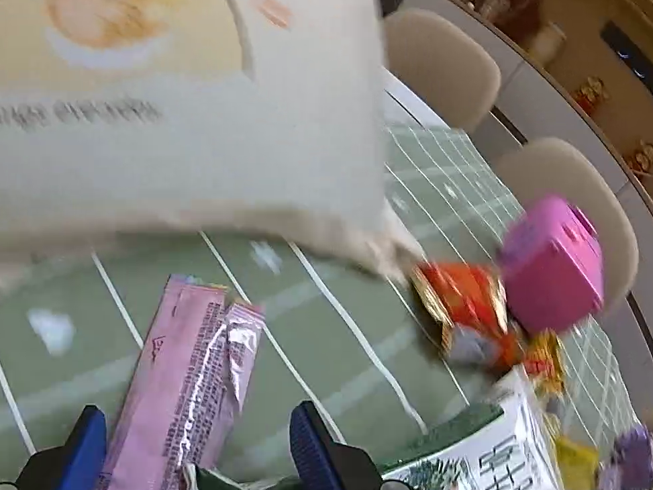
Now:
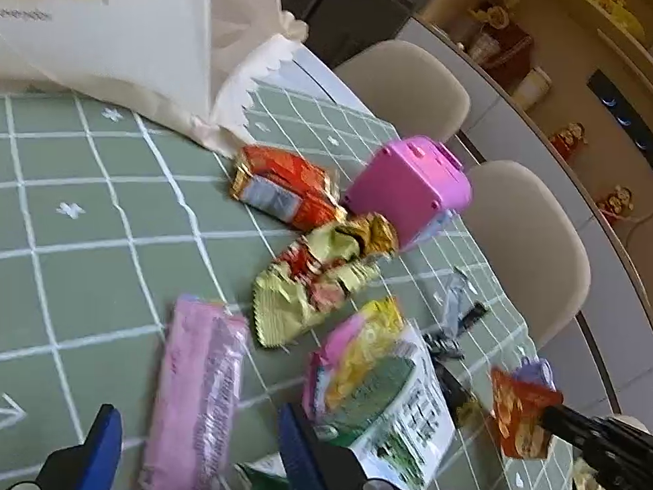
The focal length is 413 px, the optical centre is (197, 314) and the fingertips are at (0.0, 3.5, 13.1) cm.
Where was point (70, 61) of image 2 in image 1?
[206, 191]
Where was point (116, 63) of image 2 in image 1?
[275, 181]
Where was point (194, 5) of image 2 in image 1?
[370, 71]
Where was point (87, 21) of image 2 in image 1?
[225, 113]
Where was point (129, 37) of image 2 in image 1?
[293, 134]
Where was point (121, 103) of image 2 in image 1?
[273, 235]
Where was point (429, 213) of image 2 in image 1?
[589, 314]
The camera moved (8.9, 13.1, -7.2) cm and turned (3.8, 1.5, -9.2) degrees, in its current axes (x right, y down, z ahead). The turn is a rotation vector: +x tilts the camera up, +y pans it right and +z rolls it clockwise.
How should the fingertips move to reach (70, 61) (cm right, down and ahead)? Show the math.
In image 1: (206, 191)
Lens distortion: too large to triangulate
Depth by eye ≈ 22.5 cm
Right of the camera ≈ -8.4 cm
Down from the camera ≈ -16.7 cm
From the fingertips = (right, down, depth) - fingertips = (-8.4, -16.7, 22.5) - (0.0, 3.5, 13.1) = (-8.4, -20.2, 9.4) cm
Would the fingertips close on that exact spot? no
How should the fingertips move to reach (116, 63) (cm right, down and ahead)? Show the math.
In image 1: (275, 181)
Lens distortion: too large to triangulate
Depth by eye ≈ 23.6 cm
Right of the camera ≈ -5.4 cm
Down from the camera ≈ -16.9 cm
From the fingertips = (right, down, depth) - fingertips = (-5.4, -16.9, 23.6) - (0.0, 3.5, 13.1) = (-5.4, -20.4, 10.5) cm
Would the fingertips close on that exact spot? no
